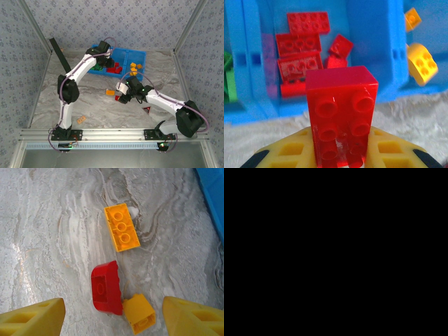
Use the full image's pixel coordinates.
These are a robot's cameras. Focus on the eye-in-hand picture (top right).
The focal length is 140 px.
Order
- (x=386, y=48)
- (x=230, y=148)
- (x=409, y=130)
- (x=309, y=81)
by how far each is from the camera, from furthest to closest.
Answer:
1. (x=409, y=130)
2. (x=230, y=148)
3. (x=386, y=48)
4. (x=309, y=81)

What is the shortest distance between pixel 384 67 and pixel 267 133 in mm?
204

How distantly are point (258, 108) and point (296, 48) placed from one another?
10.8cm

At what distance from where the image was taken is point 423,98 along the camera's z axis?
1.047ft

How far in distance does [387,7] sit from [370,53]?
0.199ft

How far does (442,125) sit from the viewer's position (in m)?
0.339

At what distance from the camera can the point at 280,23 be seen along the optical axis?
0.218 m

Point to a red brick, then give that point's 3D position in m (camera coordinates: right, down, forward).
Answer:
[341, 105], at (0.002, 0.010, 0.065)

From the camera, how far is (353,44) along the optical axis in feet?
0.793

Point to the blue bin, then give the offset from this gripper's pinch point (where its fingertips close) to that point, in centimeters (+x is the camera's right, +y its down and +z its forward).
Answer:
(374, 42), offset (4.8, -9.1, 9.0)

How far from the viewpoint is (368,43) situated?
0.647 feet

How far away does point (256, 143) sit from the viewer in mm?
215

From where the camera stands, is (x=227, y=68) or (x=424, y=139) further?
(x=424, y=139)

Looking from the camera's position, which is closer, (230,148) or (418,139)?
(230,148)

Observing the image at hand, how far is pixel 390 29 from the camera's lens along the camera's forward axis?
0.506 ft

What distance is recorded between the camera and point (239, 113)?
15.8 cm

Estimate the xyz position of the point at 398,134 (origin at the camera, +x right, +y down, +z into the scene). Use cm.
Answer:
(13.3, 11.1, 29.9)

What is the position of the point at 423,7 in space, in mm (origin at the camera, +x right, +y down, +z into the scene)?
(172, -153, 270)

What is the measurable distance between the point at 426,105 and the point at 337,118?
1.090 feet
